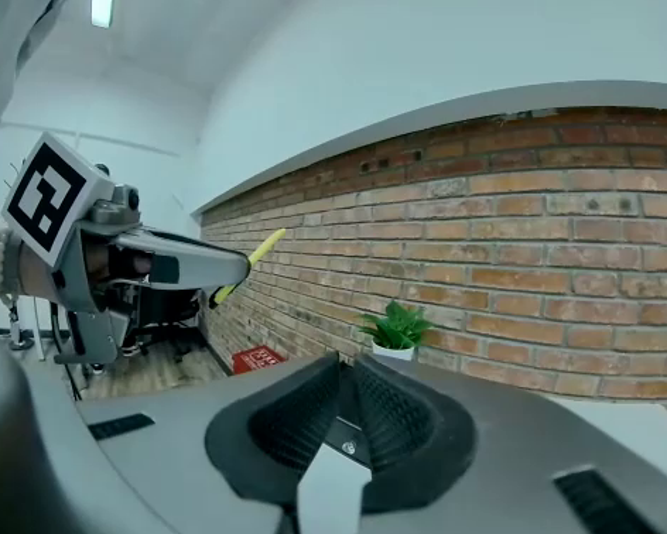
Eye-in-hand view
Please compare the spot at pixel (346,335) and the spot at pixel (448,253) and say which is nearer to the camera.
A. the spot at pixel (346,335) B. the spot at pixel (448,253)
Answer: B
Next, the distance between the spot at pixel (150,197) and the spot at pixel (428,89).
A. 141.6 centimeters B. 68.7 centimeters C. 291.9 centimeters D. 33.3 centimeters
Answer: C
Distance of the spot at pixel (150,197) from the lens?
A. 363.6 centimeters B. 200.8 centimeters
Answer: B
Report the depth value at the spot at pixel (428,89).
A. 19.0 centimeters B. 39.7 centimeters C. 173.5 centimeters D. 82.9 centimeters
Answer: B
